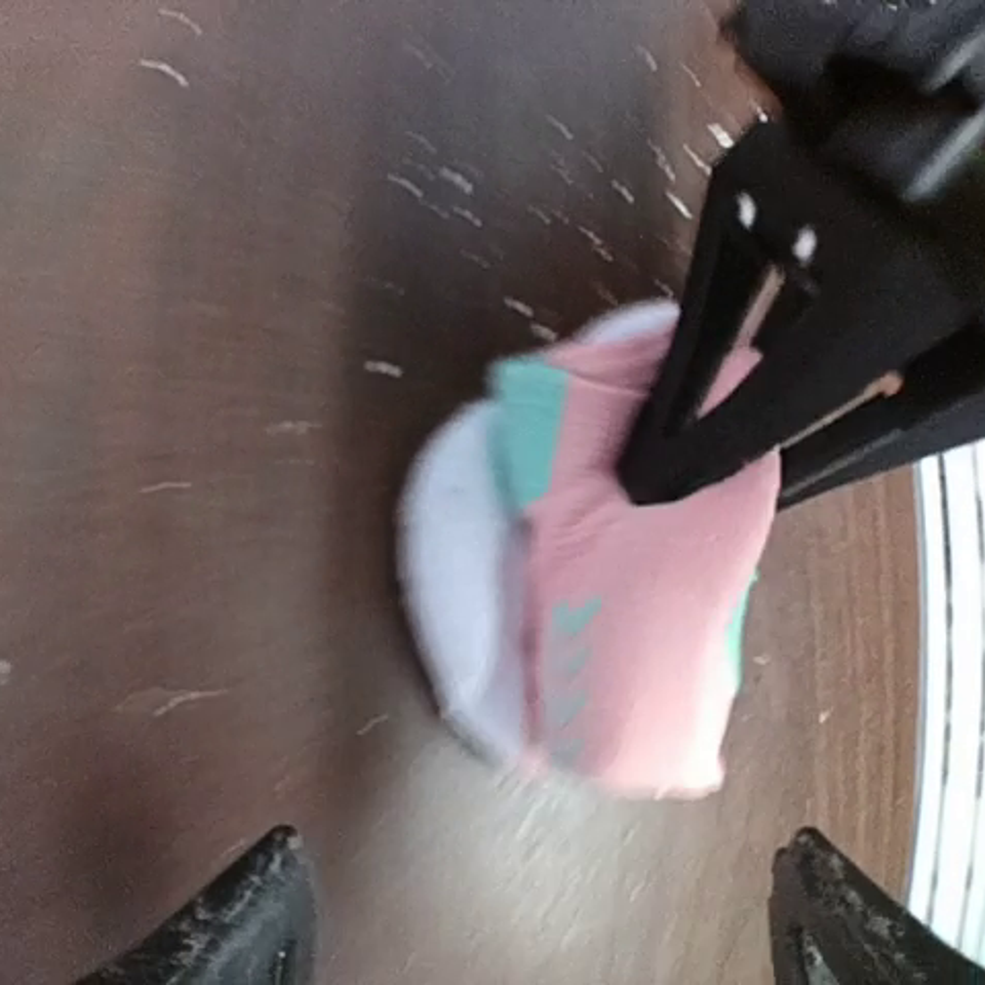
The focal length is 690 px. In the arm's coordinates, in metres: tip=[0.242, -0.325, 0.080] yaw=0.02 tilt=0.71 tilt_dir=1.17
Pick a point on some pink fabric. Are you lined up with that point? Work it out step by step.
Pink fabric: at (635, 585)
Going straight down, the gripper lands at: (447, 790)
Error right in the image ≈ 0.028 m
Error up in the image ≈ 0.047 m
Image right, in the arm's axes = (cos(yaw), sin(yaw)) = (cos(0.02), sin(0.02)) = (1.000, 0.020)
Image up, in the arm's axes = (-sin(yaw), cos(yaw)) = (-0.020, 1.000)
Move = error right × image right + error up × image up = 0.028 × (1.000, 0.020) + 0.047 × (-0.020, 1.000) = (0.027, 0.048) m
Goal = tip + move = (0.242, -0.325) + (0.027, 0.048) = (0.269, -0.277) m
Length of the move = √(0.027² + 0.048²) = 0.055 m
Lined up (within 0.02 m)? 0.055 ≥ 0.02, so no
